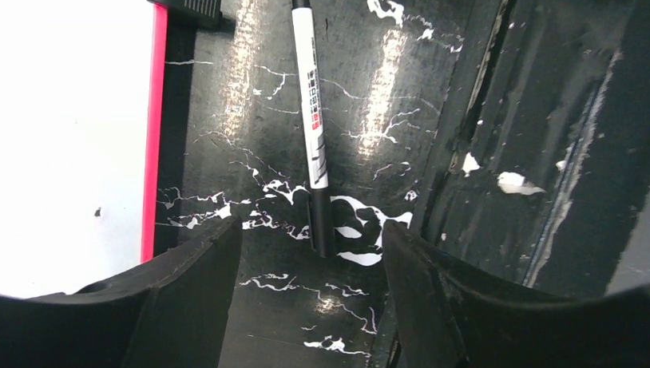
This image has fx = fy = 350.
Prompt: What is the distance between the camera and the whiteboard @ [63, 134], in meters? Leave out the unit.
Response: 0.14

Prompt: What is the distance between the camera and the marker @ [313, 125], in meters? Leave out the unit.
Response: 0.18

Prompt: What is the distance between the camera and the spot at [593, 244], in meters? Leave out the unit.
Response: 0.22

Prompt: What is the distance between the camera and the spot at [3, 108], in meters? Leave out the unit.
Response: 0.13

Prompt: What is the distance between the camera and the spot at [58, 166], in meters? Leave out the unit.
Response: 0.14

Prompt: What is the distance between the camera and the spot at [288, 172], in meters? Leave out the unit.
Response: 0.20

